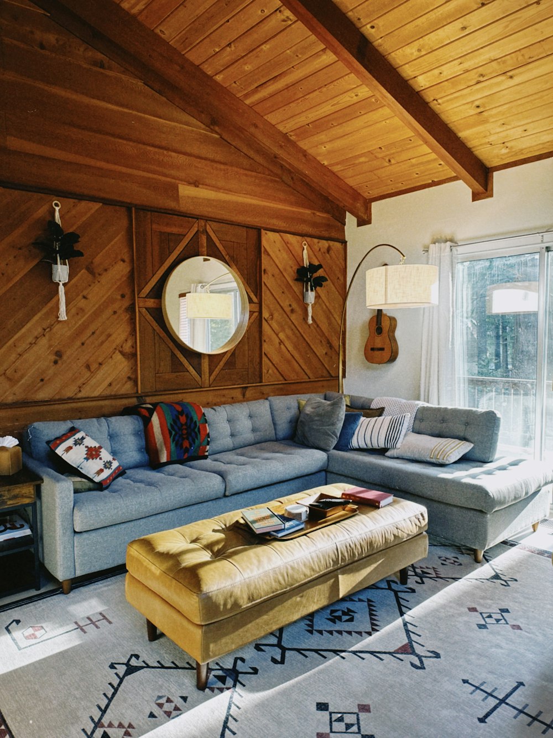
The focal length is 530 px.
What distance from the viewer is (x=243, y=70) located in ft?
13.3

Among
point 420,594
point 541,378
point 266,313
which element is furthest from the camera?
point 266,313

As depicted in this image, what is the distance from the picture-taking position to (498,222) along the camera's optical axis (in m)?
4.48

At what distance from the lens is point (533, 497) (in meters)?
3.59

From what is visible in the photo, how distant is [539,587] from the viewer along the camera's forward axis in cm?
293

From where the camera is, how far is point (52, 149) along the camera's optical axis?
3674 mm

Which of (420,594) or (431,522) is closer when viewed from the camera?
(420,594)

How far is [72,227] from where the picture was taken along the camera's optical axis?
379 centimetres

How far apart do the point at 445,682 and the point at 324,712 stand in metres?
0.53

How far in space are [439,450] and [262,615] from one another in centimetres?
203

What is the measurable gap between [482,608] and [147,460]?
92.2 inches

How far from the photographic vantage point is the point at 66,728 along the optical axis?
1.88 meters

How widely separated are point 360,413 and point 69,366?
230 cm

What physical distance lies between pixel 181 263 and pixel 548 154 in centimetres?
301

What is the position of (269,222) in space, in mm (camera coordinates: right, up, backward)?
(-71, 1379, -5004)

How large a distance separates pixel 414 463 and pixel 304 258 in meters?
2.44

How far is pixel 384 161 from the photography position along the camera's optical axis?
484 centimetres

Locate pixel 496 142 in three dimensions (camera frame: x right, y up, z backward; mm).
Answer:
(1730, 1776, -4160)

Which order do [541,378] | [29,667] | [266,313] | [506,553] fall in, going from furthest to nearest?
[266,313]
[541,378]
[506,553]
[29,667]

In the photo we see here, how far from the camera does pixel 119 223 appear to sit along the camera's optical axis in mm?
4020

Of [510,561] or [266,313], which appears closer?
[510,561]

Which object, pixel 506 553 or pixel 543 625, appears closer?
pixel 543 625

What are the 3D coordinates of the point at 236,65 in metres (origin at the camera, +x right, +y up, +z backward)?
(-0.30, 2.31, -4.03)
